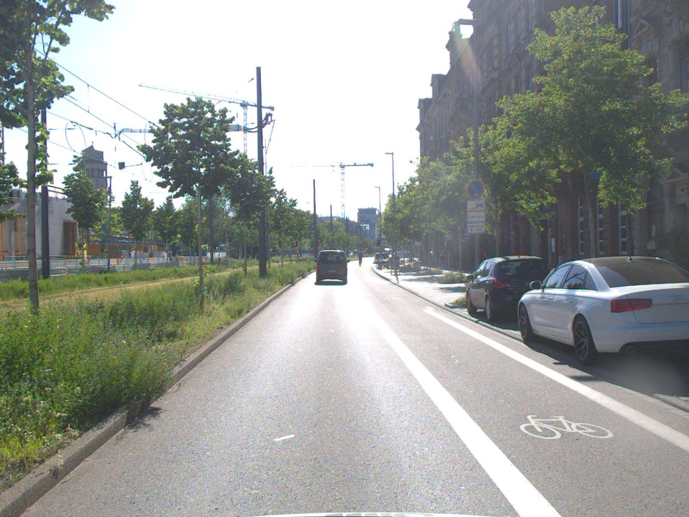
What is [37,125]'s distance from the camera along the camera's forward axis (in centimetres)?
751

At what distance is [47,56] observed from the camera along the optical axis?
7499 millimetres

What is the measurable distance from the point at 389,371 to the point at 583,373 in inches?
101

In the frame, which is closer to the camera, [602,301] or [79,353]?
[79,353]

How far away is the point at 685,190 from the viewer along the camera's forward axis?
22200 mm

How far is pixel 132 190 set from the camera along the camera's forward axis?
1850 inches

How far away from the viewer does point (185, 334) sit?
12311 millimetres

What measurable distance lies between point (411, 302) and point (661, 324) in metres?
14.6

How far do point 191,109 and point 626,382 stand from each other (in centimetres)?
1279

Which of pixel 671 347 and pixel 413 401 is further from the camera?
pixel 671 347

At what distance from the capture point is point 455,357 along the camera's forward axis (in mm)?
10668

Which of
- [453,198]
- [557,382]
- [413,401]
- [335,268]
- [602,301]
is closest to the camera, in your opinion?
[413,401]

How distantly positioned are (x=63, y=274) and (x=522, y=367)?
31.0 meters

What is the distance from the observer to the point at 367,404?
719 centimetres

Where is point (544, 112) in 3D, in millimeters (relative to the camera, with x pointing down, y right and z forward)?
(-3383, 4863, 16943)

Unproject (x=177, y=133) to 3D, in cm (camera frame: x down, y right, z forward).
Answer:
(-291, -409, 1698)

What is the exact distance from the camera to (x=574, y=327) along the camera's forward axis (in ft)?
34.2

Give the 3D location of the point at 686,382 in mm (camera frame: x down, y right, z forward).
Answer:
(1383, 3995, 8129)

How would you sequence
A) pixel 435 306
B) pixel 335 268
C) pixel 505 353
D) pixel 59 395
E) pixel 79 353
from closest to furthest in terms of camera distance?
pixel 59 395, pixel 79 353, pixel 505 353, pixel 435 306, pixel 335 268

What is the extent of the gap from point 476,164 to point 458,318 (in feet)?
35.0

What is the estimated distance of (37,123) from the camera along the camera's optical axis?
297 inches

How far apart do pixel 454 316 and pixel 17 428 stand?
45.8ft

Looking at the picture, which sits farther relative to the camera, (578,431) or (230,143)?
(230,143)
